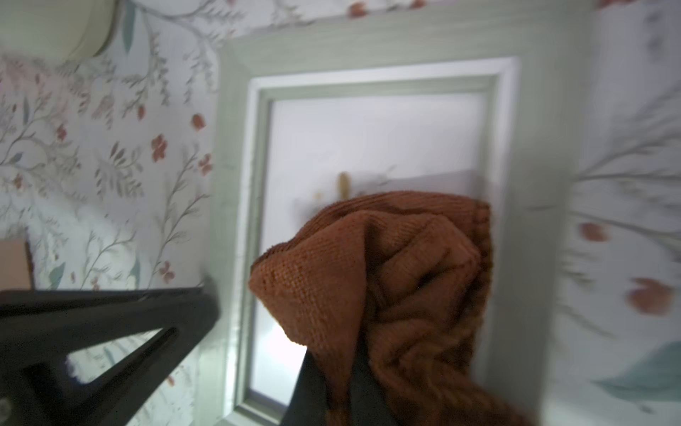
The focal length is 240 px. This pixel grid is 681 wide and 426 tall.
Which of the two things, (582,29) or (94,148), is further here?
(94,148)

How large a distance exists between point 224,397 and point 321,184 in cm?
13.8

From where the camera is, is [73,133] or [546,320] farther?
[73,133]

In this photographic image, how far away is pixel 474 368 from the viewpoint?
0.099m

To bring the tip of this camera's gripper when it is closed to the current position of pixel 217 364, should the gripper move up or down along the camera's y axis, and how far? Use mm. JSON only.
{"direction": "down", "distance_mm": 40}

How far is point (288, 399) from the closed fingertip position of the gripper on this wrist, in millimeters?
66

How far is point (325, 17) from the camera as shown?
0.120 meters

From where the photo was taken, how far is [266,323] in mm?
135

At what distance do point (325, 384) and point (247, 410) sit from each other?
0.108 meters

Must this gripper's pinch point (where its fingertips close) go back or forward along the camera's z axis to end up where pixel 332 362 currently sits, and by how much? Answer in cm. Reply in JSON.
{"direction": "back", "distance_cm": 2.5}

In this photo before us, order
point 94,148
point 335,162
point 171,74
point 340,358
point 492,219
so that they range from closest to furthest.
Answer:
point 340,358 < point 492,219 < point 335,162 < point 171,74 < point 94,148

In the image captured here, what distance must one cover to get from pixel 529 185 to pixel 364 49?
0.296ft

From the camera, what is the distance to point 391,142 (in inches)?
4.31

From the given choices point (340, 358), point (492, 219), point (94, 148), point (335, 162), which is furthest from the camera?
point (94, 148)

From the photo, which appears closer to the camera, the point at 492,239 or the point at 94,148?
the point at 492,239

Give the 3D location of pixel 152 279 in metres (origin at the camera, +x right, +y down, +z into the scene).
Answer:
(-0.132, 0.047, 0.170)

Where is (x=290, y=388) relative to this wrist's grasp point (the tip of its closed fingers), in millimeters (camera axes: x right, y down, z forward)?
(-26, 41, 35)

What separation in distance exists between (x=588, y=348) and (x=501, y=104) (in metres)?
0.090

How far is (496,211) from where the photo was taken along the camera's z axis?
0.313 feet

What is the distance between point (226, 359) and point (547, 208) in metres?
0.181

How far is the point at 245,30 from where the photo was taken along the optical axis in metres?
0.138

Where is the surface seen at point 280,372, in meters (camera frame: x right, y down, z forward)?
(-0.032, 0.085, 0.132)

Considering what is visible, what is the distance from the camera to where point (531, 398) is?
0.092 metres

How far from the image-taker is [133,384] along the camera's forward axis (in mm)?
98

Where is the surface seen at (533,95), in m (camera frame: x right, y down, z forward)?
(0.075, -0.040, 0.091)

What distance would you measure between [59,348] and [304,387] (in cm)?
8.4

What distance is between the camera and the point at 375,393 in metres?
0.063
